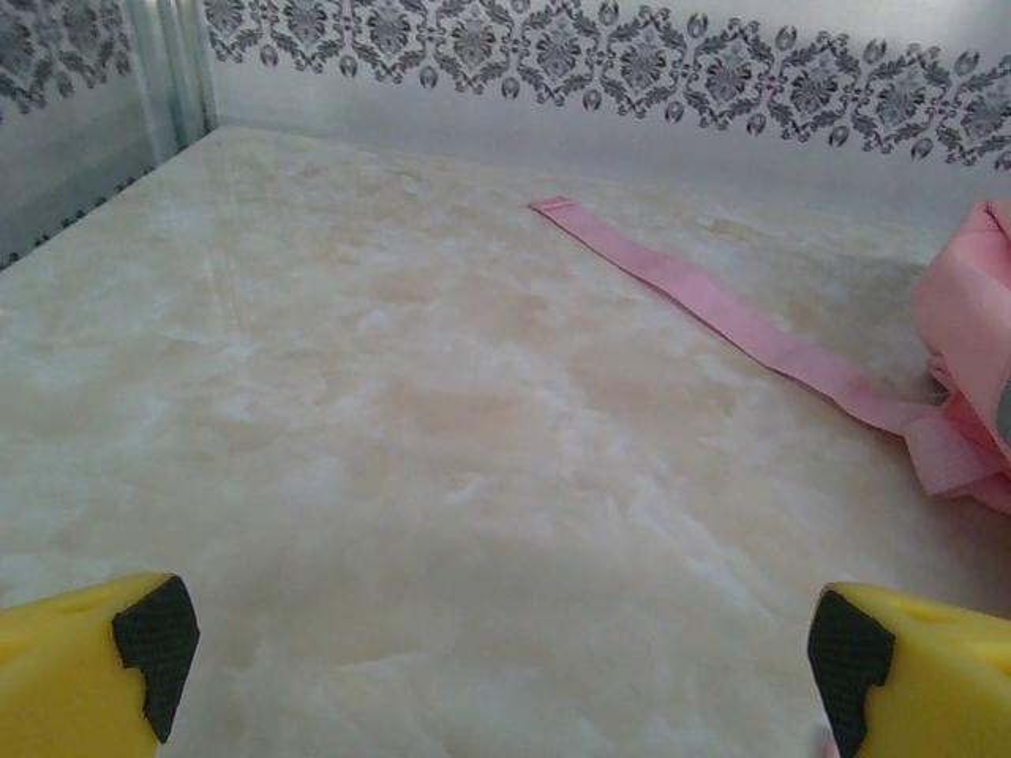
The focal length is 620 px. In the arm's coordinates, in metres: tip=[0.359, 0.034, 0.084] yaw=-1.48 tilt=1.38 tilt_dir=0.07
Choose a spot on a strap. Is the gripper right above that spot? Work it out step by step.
Strap: at (953, 465)
Where the gripper would land: below the image
Error right in the image ~ 0.166 m
Error up in the image ~ 0.105 m
Image right, in the arm's axes = (cos(yaw), sin(yaw)) = (cos(-1.48), sin(-1.48)) = (0.091, -0.996)
Image up, in the arm's axes = (-sin(yaw), cos(yaw)) = (0.996, 0.091)
Move = error right * image right + error up * image up = 0.166 * (0.091, -0.996) + 0.105 * (0.996, 0.091) = (0.120, -0.156) m
Goal = tip + move = (0.359, 0.034) + (0.120, -0.156) = (0.479, -0.122) m
Distance to move = sqrt(0.120**2 + (-0.156)**2) = 0.197 m
Lined up (within 0.02 m)? 0.197 >= 0.02, so no
